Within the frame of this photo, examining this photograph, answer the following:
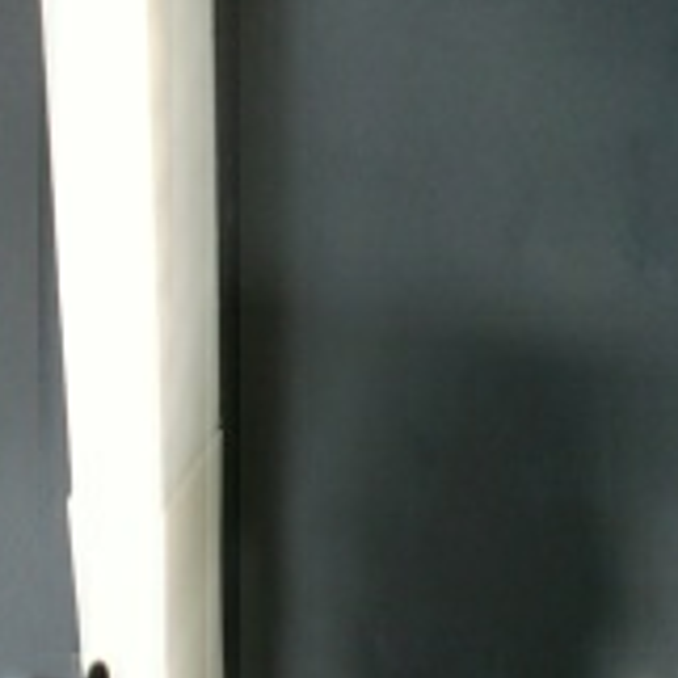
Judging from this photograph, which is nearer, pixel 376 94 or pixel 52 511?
pixel 376 94

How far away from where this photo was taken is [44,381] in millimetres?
177

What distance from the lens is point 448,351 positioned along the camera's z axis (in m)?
0.15

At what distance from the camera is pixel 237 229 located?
15.6cm

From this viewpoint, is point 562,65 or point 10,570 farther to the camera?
point 10,570

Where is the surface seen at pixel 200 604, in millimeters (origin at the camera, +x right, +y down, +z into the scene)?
(-34, 36, 162)

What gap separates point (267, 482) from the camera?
0.17 metres

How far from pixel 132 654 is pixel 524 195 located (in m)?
0.10

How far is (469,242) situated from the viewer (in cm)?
14.2

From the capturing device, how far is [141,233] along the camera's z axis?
0.14 metres

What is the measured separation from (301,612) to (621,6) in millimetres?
106

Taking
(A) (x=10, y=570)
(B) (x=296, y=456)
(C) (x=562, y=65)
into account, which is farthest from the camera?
(A) (x=10, y=570)

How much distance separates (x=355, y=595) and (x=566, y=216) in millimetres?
71

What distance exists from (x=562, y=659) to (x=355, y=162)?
8.0 cm

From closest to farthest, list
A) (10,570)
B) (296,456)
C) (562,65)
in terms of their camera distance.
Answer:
(562,65) < (296,456) < (10,570)

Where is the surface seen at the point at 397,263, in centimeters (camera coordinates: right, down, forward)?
(1.3, -0.9, 14.7)

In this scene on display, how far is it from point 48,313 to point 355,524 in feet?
0.28

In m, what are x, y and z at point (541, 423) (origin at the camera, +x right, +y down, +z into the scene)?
(0.044, 0.010, 0.145)

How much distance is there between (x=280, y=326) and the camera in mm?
157

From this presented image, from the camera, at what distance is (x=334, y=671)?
0.17m

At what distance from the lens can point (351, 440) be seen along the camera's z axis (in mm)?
157

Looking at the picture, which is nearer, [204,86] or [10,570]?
[204,86]
